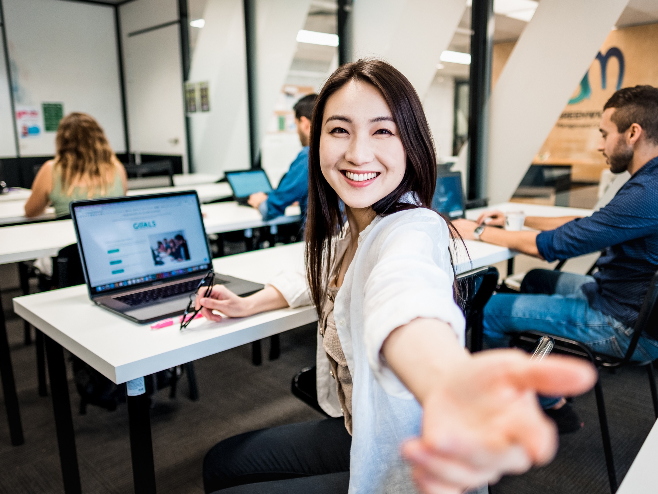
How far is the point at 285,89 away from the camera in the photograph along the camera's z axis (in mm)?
4822

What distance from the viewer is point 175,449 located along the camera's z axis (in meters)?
2.01

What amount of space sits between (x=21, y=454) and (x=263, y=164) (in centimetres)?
363

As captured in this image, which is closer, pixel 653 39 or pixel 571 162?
pixel 653 39

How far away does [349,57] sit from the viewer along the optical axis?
4.31 m

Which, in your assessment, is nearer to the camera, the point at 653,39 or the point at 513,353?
the point at 513,353

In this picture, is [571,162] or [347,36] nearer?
[571,162]

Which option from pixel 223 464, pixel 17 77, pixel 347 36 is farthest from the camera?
pixel 17 77

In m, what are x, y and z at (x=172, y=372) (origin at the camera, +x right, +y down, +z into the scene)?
(-0.67, 0.54, 2.16)

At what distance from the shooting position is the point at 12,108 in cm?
635

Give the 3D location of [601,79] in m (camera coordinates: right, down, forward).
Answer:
(1.59, -0.97, 2.91)

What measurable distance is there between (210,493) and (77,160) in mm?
2422

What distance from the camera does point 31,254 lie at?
200cm

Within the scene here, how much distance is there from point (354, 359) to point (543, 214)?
2.44 metres

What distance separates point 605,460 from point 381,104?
171 centimetres

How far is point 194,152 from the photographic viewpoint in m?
6.10

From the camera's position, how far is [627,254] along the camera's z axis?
185 cm

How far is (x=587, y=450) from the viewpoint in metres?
1.93

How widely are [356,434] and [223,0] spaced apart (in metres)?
5.36

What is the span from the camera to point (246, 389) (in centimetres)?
250

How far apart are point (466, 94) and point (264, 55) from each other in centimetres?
220

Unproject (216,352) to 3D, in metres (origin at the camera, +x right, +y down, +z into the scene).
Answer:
(-0.26, 0.24, 1.17)

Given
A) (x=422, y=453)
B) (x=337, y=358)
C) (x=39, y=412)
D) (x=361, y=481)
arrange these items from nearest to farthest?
(x=422, y=453) → (x=361, y=481) → (x=337, y=358) → (x=39, y=412)
